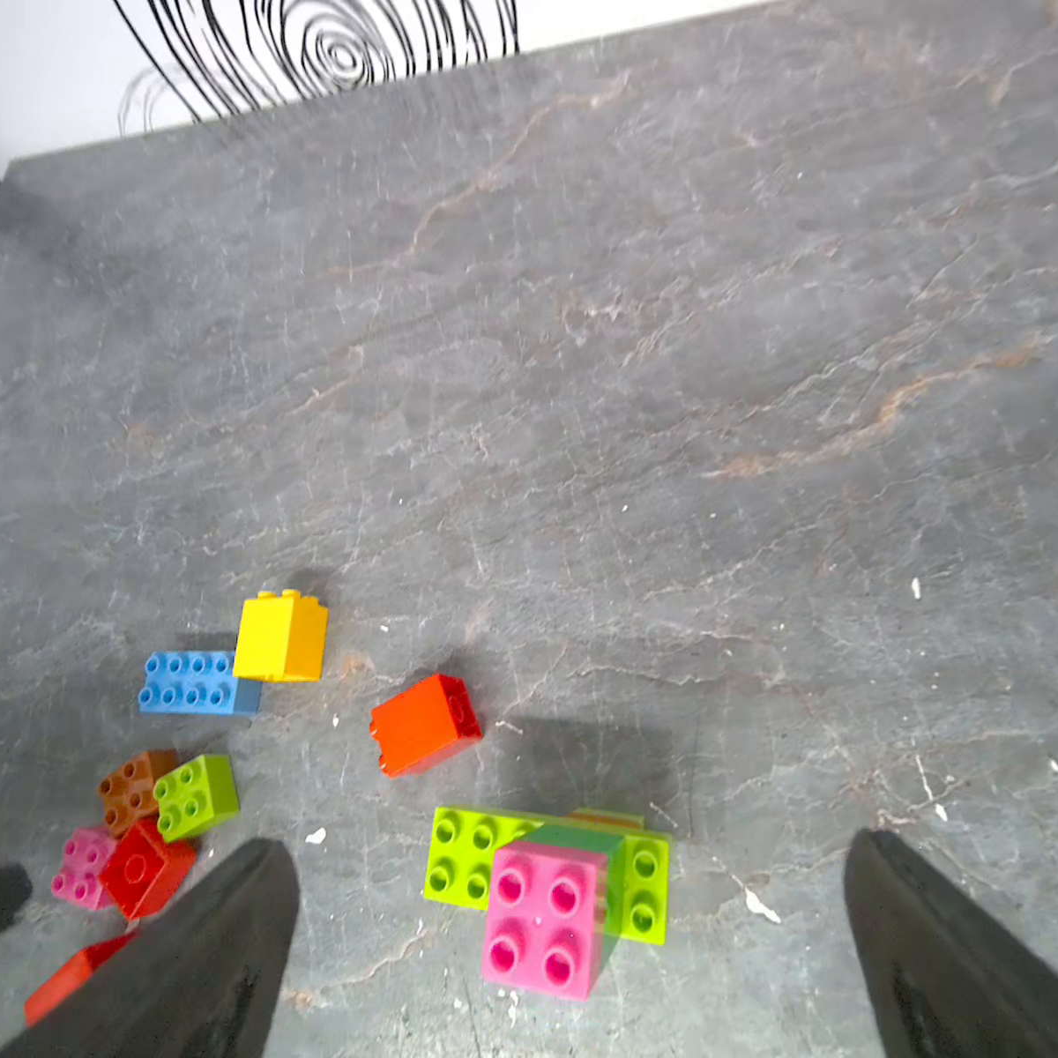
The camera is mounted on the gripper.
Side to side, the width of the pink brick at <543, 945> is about three centimetres.
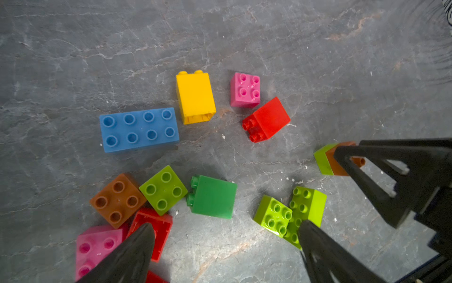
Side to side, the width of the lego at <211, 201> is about four centimetres.
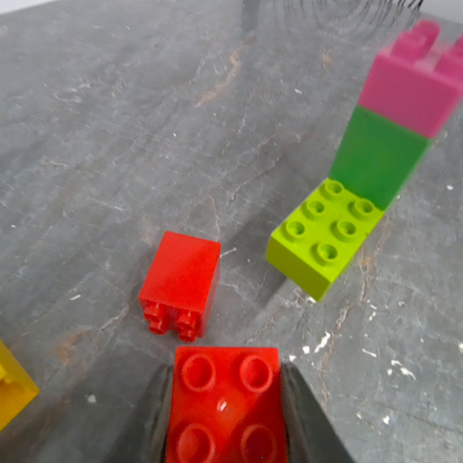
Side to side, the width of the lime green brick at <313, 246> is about three centimetres.
